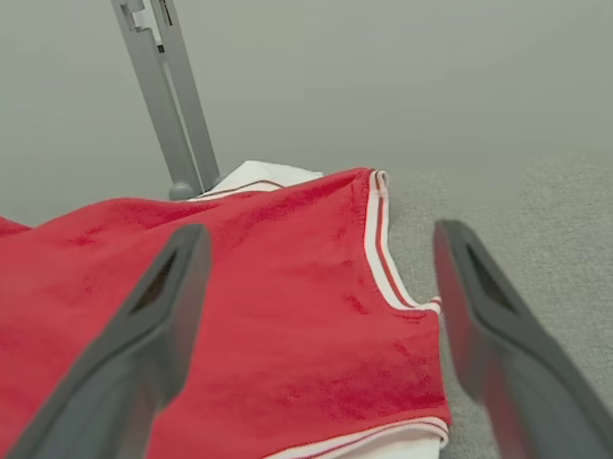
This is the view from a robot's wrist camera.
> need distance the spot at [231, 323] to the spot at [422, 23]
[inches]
Around 21.3 in.
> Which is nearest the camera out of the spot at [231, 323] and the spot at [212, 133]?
The spot at [231, 323].
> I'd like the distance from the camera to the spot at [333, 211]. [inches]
Around 16.0 in.
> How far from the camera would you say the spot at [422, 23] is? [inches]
Around 28.0 in.
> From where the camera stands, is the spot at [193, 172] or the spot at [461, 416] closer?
The spot at [461, 416].
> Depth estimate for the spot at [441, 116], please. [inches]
Around 30.5 in.
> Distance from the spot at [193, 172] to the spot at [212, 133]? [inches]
Around 2.8 in.
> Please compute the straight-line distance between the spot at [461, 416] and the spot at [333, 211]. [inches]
Around 7.3 in.
